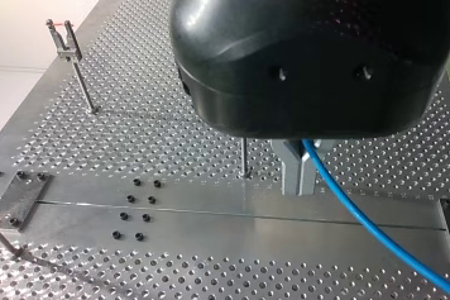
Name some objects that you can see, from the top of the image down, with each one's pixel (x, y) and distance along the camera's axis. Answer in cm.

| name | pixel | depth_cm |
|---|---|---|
| metal post with fork | [71, 52] | 58.2 |
| thin metal rod | [244, 150] | 57.5 |

